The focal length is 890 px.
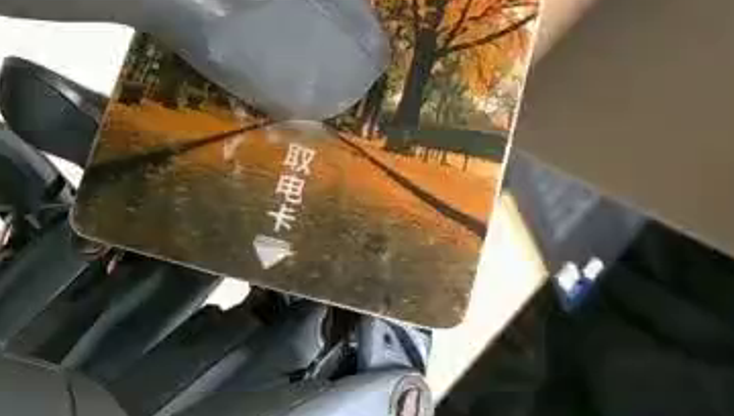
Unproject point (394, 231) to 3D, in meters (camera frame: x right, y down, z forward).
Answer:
(0.004, 0.003, 0.123)

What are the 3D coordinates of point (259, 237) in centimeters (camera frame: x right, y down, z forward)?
(-1.5, 0.4, 12.2)

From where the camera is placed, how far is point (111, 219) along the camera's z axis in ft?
0.399

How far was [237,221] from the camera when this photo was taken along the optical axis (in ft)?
0.400

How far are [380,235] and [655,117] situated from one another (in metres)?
0.344

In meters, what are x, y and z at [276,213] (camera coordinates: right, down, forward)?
(-0.013, 0.001, 0.122)

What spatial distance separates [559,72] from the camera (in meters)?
0.489

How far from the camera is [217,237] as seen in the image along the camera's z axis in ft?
0.399

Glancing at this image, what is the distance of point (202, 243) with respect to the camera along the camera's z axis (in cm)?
12.1

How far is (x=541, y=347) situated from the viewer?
34.75 inches

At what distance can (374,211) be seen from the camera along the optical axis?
0.403 feet

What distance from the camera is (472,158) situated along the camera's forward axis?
0.125 meters

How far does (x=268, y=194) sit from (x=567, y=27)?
417 mm

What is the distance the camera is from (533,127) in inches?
18.73
